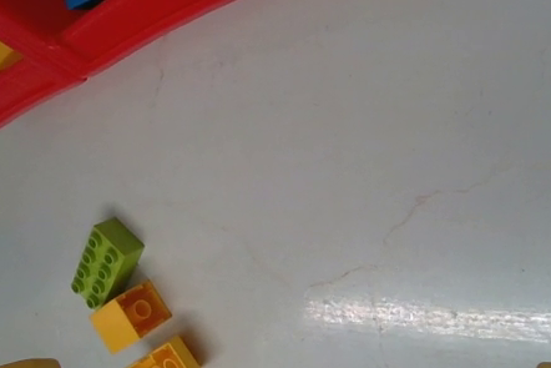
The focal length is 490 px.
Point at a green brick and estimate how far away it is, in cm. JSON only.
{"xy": [111, 253], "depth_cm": 31.8}
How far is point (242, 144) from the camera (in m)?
0.270
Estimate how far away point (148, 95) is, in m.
0.293
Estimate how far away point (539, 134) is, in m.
0.198
